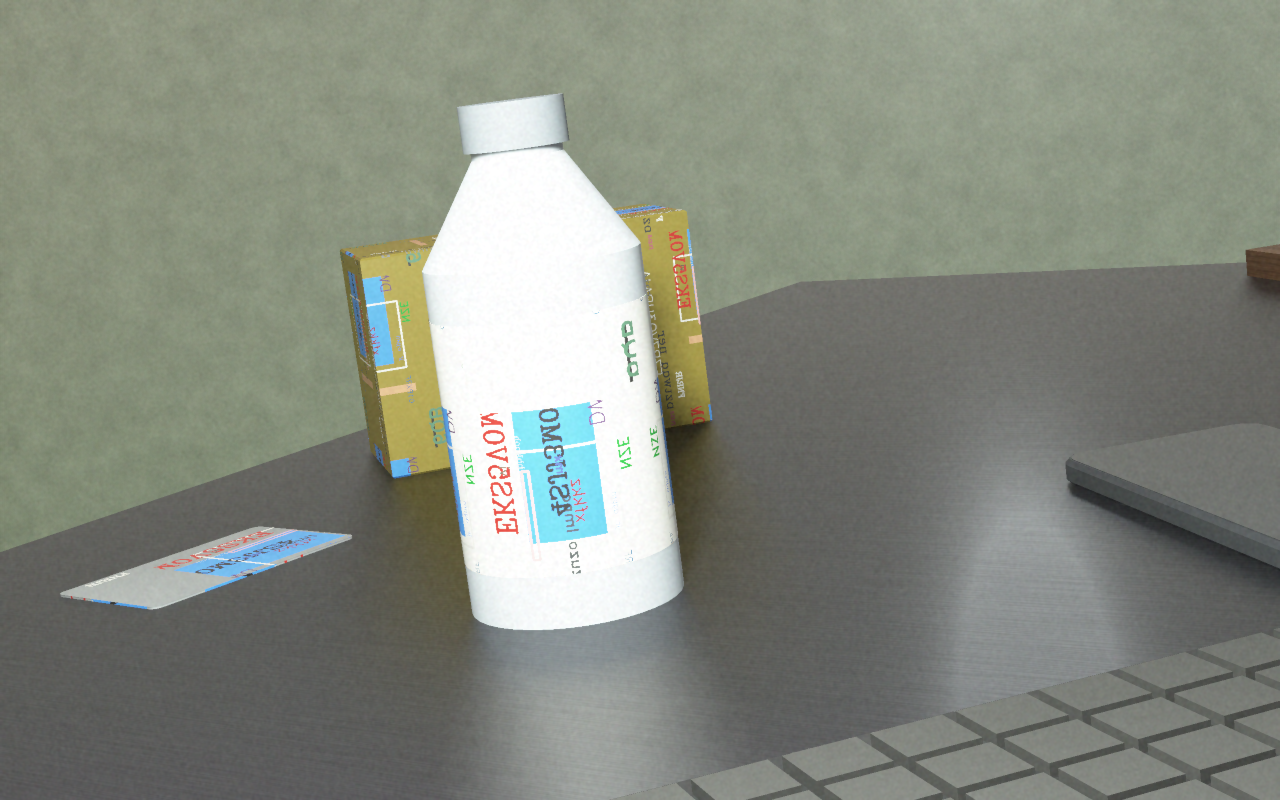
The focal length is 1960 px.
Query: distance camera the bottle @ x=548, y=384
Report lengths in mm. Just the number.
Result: 529
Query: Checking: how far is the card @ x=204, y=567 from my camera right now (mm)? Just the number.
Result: 663
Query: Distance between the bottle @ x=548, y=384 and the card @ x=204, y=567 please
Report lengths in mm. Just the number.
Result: 192
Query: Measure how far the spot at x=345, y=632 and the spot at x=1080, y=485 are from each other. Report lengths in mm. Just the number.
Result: 233
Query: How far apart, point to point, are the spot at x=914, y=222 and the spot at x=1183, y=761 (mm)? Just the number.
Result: 3341
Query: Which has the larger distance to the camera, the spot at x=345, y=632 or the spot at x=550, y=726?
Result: spot at x=345, y=632
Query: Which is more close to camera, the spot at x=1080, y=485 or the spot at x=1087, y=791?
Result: spot at x=1087, y=791
